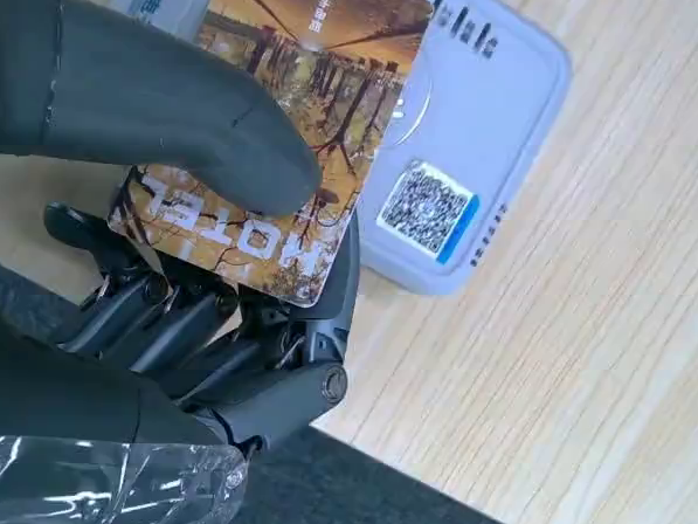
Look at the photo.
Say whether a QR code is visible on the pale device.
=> Yes, there is a QR code on it.
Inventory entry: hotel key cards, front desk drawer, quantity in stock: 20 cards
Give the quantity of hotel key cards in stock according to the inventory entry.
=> 20 cards
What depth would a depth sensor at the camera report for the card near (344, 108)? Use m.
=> ~0.118 m
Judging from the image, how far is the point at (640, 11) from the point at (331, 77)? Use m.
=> ~0.126 m
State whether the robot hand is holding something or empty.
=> The robot hand is holding a card.
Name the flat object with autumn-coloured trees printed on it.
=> A hotel card
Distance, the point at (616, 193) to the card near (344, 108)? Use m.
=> ~0.121 m
